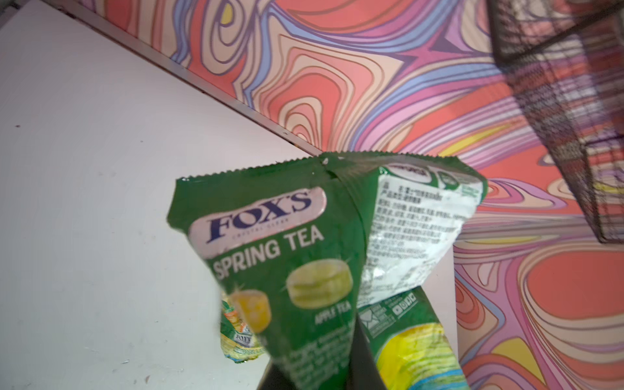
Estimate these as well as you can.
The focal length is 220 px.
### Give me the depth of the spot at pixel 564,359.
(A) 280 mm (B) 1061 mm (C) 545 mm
C

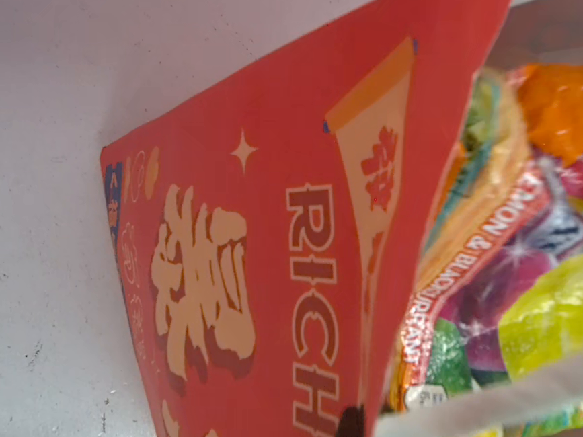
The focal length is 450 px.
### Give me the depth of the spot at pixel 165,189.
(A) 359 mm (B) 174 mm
B

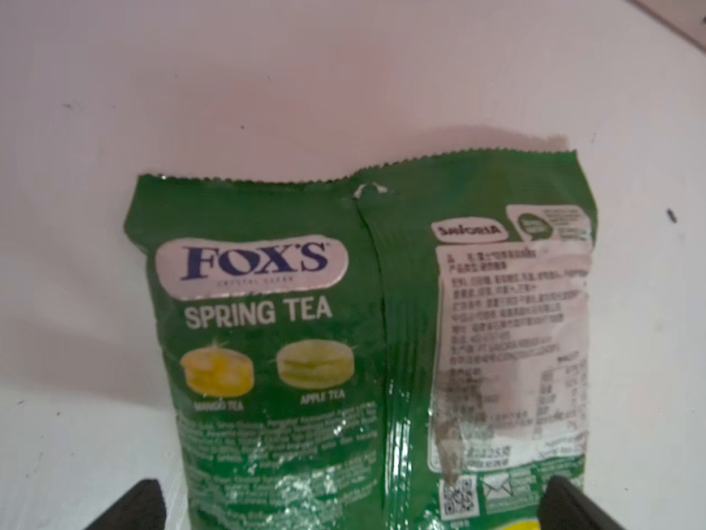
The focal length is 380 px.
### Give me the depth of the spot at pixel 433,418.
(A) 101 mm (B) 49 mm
A

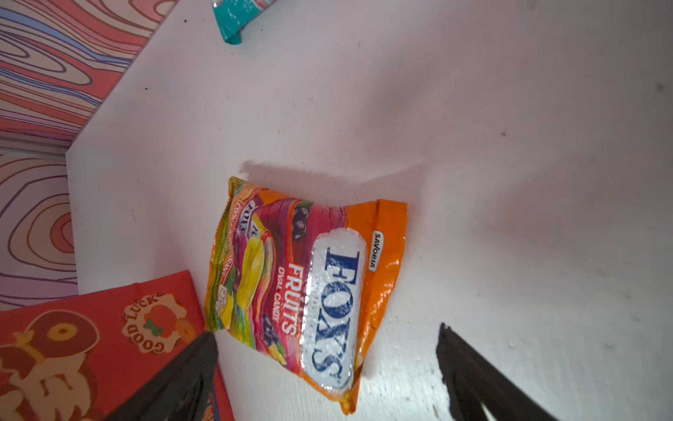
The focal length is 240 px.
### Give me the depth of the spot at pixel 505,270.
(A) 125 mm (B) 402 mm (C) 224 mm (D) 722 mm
A

